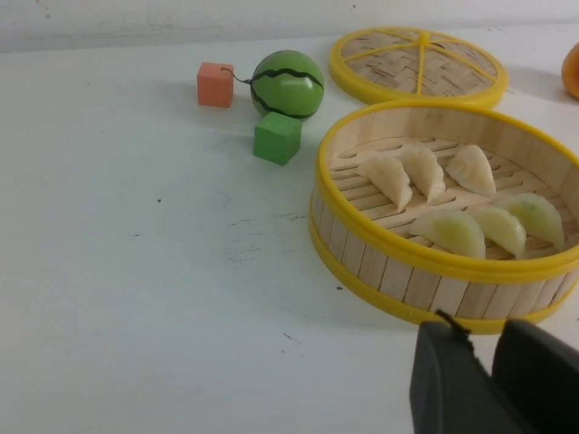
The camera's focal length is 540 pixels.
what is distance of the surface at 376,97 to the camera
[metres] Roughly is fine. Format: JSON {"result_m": 0.62}
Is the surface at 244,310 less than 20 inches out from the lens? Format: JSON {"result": true}
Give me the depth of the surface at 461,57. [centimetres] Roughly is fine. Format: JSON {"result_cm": 69}
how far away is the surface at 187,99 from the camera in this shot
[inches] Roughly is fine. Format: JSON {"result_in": 24}
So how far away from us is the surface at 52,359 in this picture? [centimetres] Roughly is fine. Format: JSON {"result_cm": 34}
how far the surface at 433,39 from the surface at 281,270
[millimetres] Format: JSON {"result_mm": 443}
